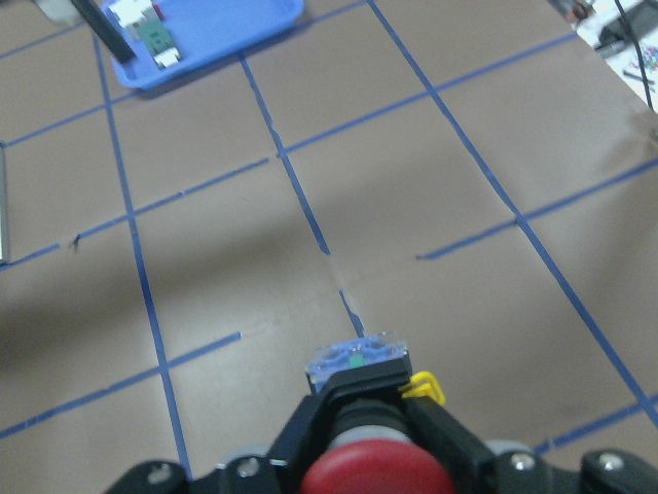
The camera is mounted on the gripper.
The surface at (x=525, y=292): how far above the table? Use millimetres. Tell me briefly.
It's 0 mm up.

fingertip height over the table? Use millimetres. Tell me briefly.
The drop is 376 mm.

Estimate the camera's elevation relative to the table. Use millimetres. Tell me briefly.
It's 545 mm up.

